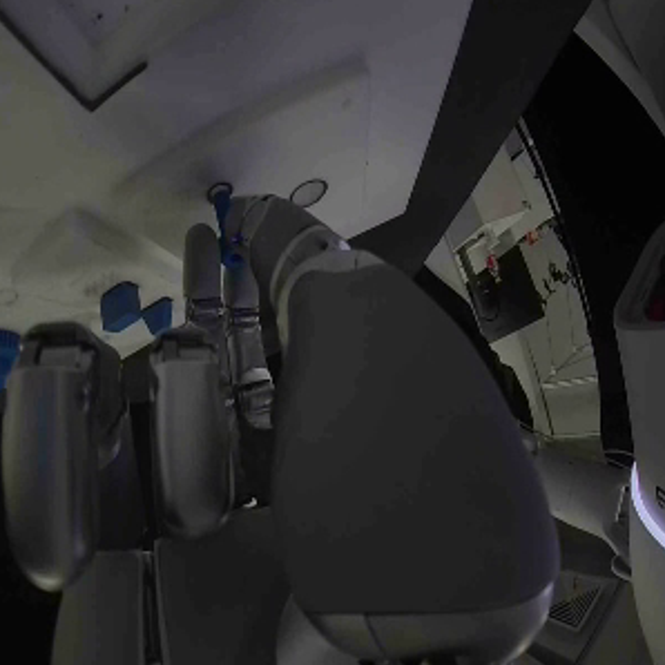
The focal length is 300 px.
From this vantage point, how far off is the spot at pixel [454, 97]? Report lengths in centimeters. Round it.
14 centimeters.
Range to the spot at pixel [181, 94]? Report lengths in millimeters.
78 millimeters.
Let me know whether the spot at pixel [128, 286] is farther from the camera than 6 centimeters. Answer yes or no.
Yes.
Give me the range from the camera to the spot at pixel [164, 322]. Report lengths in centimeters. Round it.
18 centimeters.
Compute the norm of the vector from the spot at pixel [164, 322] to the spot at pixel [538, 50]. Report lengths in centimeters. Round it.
28 centimeters.
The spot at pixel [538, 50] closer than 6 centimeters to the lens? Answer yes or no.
No.
